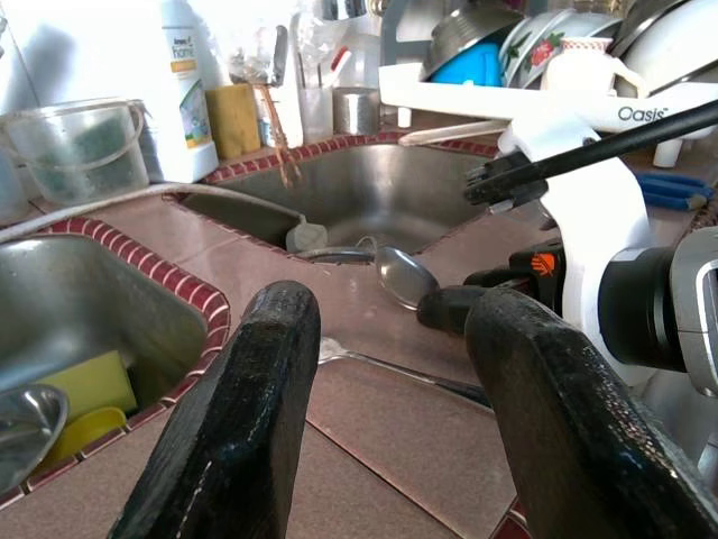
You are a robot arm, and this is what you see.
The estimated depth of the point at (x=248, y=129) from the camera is 24.8 inches.
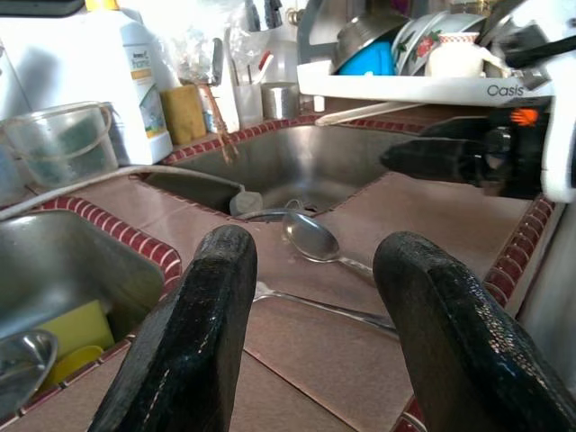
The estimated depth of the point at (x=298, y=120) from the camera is 29.4 inches.
